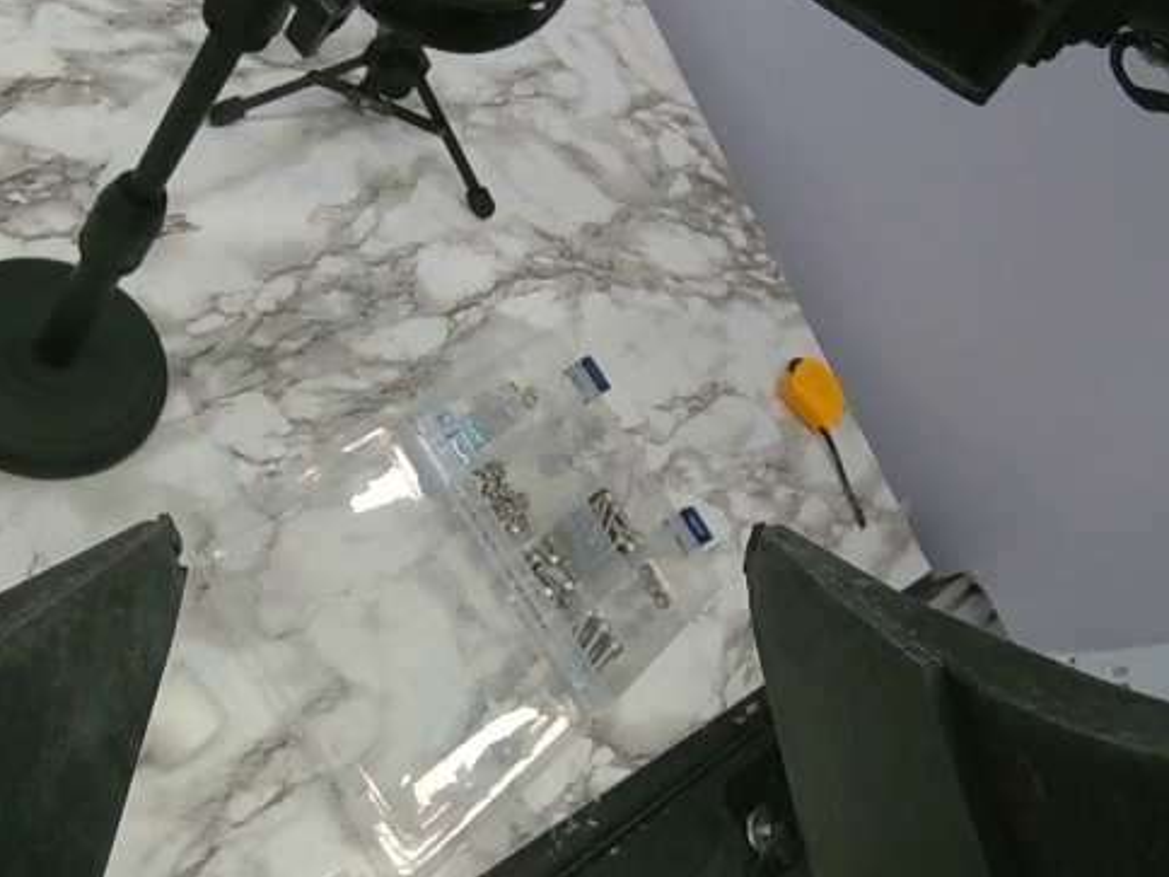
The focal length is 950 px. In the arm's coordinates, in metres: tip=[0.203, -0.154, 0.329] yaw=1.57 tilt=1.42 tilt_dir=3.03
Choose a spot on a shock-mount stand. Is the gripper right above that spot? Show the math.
Shock-mount stand: at (37, 361)
Where the gripper would land: (32, 795)
Error right in the image ~ -0.042 m
Error up in the image ~ 0.180 m
Image right, in the arm's axes = (cos(yaw), sin(yaw)) = (cos(1.57), sin(1.57)) = (0.001, 1.000)
Image up, in the arm's axes = (-sin(yaw), cos(yaw)) = (-1.000, 0.001)
Move = error right * image right + error up * image up = -0.042 * (0.001, 1.000) + 0.180 * (-1.000, 0.001) = (-0.180, -0.042) m
Goal = tip + move = (0.203, -0.154) + (-0.180, -0.042) = (0.023, -0.196) m
Distance to move = sqrt((-0.180)**2 + (-0.042)**2) = 0.185 m
Lined up (within 0.02 m)? 0.185 >= 0.02, so no
